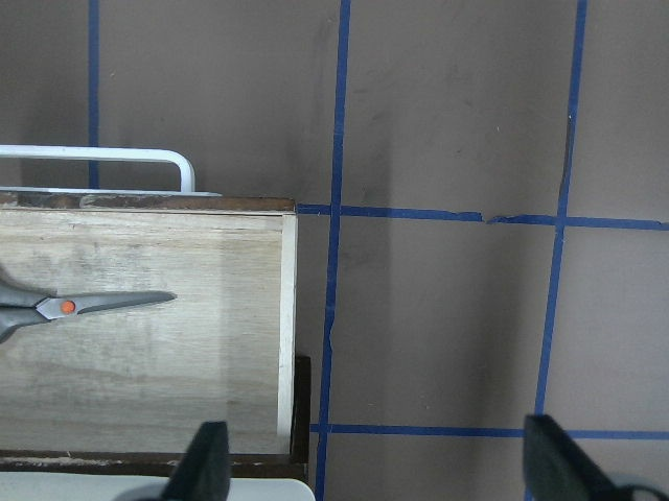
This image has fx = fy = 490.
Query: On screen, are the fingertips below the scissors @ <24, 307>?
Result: yes
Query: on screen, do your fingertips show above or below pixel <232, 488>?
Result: above
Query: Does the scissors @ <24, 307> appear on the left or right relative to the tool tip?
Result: left
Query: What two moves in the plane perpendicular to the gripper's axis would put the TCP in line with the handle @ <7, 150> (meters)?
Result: left: 0.246 m; up: 0.110 m
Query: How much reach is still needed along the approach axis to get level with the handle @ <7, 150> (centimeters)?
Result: 19.1 cm
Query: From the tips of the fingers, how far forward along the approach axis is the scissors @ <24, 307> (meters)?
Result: 0.216 m
